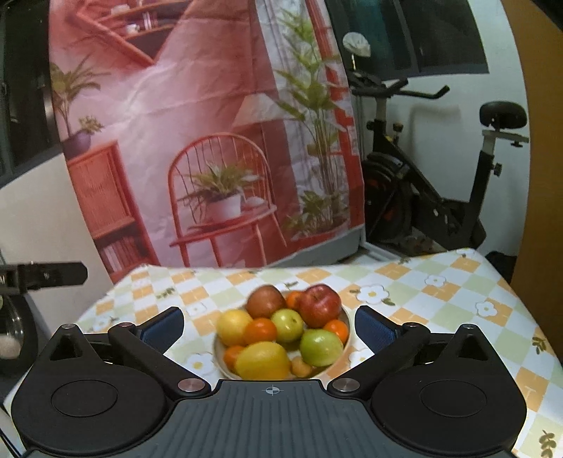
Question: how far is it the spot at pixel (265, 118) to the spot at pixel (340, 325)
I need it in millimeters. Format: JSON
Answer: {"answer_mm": 894}

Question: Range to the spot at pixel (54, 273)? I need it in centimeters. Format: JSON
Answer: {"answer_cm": 15.0}

